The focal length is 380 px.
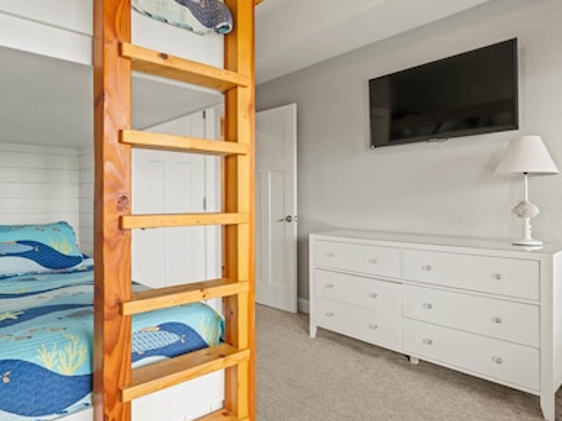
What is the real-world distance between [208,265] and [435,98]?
2.35 metres

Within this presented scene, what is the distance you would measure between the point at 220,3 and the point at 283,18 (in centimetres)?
206

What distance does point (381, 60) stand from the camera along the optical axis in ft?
10.8

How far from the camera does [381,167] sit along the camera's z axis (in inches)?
131

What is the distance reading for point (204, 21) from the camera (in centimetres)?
125

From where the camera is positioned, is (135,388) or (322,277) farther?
(322,277)

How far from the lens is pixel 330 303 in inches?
120

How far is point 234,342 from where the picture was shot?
1404 millimetres

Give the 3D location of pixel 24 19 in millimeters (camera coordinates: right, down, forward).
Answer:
(-686, -512, 901)

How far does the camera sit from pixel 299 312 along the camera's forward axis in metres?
3.84

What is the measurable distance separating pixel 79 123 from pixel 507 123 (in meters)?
2.65

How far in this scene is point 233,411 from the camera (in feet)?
4.60

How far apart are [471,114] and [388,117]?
1.89ft

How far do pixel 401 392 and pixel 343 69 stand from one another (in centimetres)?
259

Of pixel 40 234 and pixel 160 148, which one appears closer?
pixel 160 148

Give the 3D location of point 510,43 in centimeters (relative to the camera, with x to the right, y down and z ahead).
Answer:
(137, -104, 263)

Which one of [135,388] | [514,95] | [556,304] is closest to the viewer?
[135,388]

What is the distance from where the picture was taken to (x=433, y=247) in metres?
2.54

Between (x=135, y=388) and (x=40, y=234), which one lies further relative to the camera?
(x=40, y=234)

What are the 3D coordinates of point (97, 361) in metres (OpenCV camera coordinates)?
(-0.53, 0.44, 1.03)

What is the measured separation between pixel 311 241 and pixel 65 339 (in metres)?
2.26

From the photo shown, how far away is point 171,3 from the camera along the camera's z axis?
116cm

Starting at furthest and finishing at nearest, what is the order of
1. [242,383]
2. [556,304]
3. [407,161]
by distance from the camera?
1. [407,161]
2. [556,304]
3. [242,383]
